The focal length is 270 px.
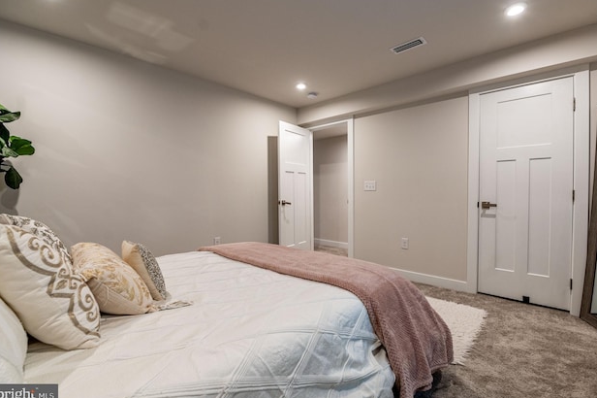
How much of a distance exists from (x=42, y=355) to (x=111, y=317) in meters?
0.27

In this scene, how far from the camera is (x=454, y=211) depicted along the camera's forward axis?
10.2ft

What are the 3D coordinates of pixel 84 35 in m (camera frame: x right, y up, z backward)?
(-1.88, 1.44, -2.42)

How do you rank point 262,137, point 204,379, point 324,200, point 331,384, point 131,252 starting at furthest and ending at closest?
point 324,200
point 262,137
point 131,252
point 331,384
point 204,379

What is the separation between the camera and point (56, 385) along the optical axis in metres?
0.71

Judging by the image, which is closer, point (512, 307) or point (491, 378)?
point (491, 378)

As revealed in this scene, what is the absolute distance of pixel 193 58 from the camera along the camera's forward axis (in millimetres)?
2843

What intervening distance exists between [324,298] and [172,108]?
2847mm

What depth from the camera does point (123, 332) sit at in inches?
38.8

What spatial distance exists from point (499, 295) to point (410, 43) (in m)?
2.69

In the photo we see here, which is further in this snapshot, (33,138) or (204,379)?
(33,138)

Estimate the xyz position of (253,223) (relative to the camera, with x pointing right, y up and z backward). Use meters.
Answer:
(-0.65, -0.35, -3.93)

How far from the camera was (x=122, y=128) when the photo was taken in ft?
9.10

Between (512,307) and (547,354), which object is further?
(512,307)

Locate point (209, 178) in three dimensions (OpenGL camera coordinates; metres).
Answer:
(-1.11, 0.26, -3.44)

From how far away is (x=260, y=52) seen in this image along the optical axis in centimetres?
273

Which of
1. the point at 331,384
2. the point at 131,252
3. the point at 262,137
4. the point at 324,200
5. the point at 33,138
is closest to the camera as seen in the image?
the point at 331,384

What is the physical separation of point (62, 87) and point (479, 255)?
4379 mm

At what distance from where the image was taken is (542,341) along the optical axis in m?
2.01

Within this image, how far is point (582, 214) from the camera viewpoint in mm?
2367

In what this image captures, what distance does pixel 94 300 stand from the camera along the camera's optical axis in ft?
3.28

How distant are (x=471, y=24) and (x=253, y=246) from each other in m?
2.57

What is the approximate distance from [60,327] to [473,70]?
12.0 ft
